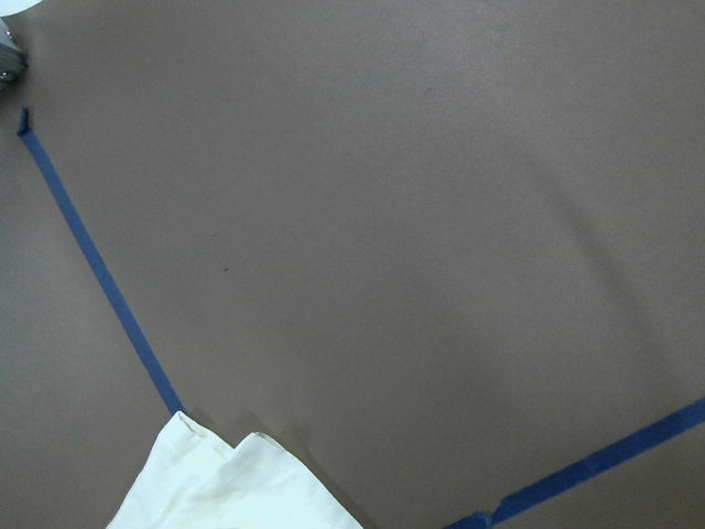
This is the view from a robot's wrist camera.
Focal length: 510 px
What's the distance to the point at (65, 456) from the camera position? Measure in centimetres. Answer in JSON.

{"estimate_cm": 33.0}

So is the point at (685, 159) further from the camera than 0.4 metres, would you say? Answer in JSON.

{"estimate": false}

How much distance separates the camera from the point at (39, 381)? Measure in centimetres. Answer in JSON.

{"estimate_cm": 33.5}

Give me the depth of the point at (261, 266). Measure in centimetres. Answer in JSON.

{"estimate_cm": 29.3}

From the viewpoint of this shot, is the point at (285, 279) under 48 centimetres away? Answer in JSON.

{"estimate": true}

